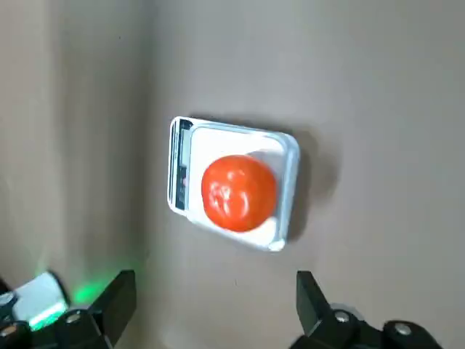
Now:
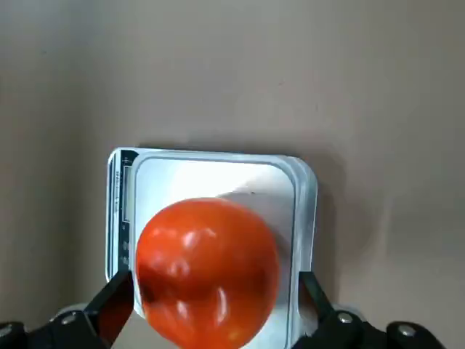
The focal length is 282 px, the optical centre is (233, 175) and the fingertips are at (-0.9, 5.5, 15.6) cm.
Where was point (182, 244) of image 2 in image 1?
[227, 178]
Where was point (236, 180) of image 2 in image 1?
[254, 145]
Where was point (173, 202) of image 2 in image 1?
[222, 156]
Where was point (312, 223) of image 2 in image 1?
[295, 174]
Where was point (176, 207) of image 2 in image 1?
[224, 159]
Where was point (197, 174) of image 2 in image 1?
[231, 140]
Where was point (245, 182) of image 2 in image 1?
[259, 147]
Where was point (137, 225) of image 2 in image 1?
[191, 168]
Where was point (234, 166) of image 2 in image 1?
[252, 137]
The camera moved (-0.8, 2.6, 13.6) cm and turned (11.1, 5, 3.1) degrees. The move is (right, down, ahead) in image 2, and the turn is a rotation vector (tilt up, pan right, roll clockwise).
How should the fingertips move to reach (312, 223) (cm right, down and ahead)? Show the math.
Same point in image 1: (295, 174)
Lens distortion: small
Without the rotation = (295, 174) rotated by (-11.1, -5, -3.1) degrees = (272, 226)
Parallax in x = 272 - 312 = -40 px
Pixels from centre = 272 - 233 = 39 px
Depth = (focal length * move right - pixels from centre * move ahead) / parallax = (282 * (-0.8) - 39 * 13.6) / (-40) = (-225.6 - 530.4) / (-40) = -756 / (-40) = 18.9 cm
Right of the camera = (x - centre x) * depth / focal length = (312 - 233) * 18.9 / 282 = 5.3 cm
Down from the camera = (y - centre y) * depth / focal length = (223 - 175) * 18.9 / 282 = 3.2 cm
Offset = (right, down, depth) - fingertips = (5.3, 3.2, 18.9) - (-0.9, 5.5, 15.6) = (6.2, -2.3, 3.3) cm
Between the fingers? no
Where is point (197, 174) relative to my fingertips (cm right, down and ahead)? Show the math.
Same point in image 1: (231, 140)
Lens distortion: small
Without the rotation = (231, 140) rotated by (-11.1, -5, -3.1) degrees = (206, 196)
Parallax in y = 196 - 174 = 22 px
Pixels from centre = 196 - 175 = 21 px
Depth = (focal length * move down - pixels from centre * move ahead) / parallax = (282 * 2.6 - 21 * 13.6) / 22 = (733.2 - 285.6) / 22 = 447.6 / 22 = 20.3 cm
Right of the camera = (x - centre x) * depth / focal length = (197 - 233) * 20.3 / 282 = -2.6 cm
Down from the camera = (y - centre y) * depth / focal length = (174 - 175) * 20.3 / 282 = -0.1 cm
Offset = (right, down, depth) - fingertips = (-2.6, -0.1, 20.3) - (-0.9, 5.5, 15.6) = (-1.7, -5.6, 4.7) cm
Between the fingers? no
